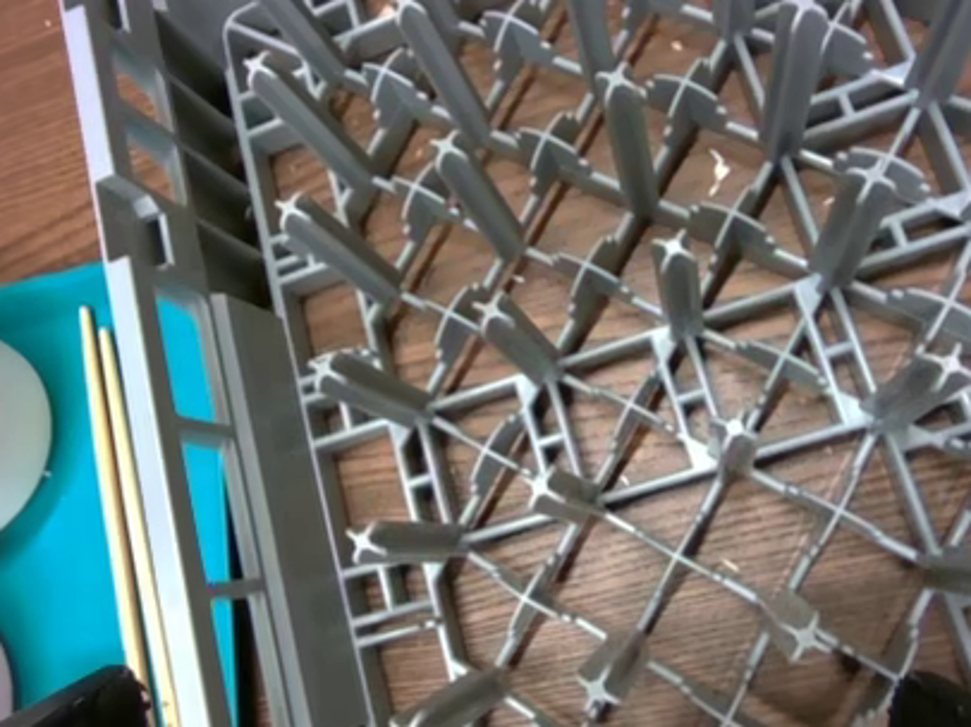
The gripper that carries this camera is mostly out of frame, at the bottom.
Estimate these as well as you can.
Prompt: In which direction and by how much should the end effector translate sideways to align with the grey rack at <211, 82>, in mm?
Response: 134 mm to the left

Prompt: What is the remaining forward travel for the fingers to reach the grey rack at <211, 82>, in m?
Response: 0.295 m

